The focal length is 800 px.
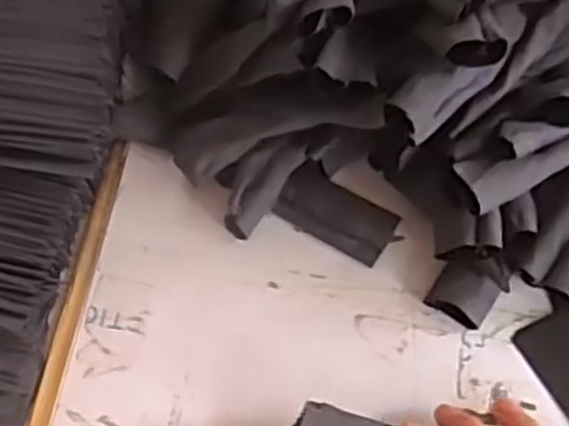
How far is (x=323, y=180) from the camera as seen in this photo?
52.7 centimetres

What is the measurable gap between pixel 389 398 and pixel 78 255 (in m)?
0.21

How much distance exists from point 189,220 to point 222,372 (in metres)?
0.10

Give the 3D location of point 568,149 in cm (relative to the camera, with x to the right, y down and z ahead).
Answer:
(15.7, -3.5, 47.7)

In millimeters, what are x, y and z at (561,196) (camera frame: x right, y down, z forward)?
(155, -9, 479)

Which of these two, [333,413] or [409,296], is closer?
[333,413]

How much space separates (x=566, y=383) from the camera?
0.52m

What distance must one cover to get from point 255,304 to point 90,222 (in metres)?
0.12

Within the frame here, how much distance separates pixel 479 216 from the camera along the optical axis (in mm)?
469

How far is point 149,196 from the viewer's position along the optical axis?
0.52m

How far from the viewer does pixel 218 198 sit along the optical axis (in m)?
0.53

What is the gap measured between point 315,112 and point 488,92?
9.8 cm

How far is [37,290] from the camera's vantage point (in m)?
0.45

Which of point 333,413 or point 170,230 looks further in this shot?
point 170,230

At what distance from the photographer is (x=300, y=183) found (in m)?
0.53

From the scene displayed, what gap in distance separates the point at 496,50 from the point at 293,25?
109 mm

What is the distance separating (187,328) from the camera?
0.48 metres

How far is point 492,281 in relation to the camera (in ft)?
1.64

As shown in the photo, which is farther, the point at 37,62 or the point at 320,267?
the point at 320,267

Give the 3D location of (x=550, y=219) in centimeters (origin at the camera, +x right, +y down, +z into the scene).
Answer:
(14.7, 0.4, 47.5)

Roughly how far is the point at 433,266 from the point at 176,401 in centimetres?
18.1
